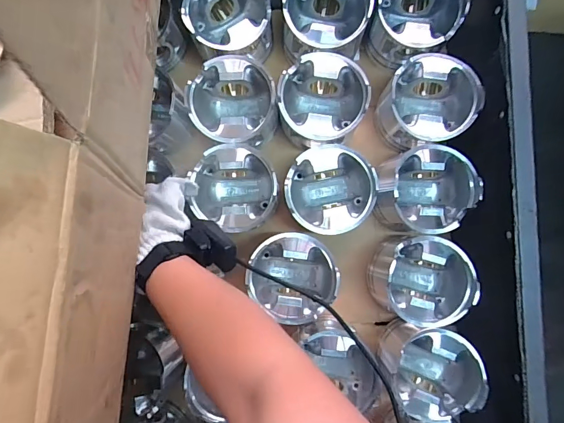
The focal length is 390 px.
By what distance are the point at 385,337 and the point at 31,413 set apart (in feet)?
1.511

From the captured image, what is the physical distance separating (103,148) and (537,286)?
428mm

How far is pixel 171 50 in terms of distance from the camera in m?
0.548

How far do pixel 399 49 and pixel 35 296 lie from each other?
1.641 ft

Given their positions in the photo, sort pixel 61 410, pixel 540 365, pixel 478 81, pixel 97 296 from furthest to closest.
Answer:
pixel 478 81, pixel 540 365, pixel 97 296, pixel 61 410

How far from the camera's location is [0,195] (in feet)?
0.575

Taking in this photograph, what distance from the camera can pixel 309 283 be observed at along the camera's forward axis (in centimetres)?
53.9

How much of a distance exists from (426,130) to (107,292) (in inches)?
15.99

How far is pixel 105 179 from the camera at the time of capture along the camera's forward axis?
10.24 inches

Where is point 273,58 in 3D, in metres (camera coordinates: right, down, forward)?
(-0.012, -0.227, 0.582)

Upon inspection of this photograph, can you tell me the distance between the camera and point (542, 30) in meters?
1.117

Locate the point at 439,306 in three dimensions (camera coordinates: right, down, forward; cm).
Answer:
(20.7, 12.4, 51.3)

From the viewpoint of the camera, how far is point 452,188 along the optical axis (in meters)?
0.525

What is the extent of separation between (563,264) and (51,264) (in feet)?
4.773

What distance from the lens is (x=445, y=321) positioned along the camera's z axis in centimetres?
48.3

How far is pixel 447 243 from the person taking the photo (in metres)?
0.492

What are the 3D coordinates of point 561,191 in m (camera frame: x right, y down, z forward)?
(0.881, -0.063, 1.234)

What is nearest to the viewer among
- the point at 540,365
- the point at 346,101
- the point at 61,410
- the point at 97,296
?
the point at 61,410

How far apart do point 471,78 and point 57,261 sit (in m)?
0.499

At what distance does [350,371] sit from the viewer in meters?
0.532

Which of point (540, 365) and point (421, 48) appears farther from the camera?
point (421, 48)

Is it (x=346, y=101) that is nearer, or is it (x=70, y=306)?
(x=70, y=306)
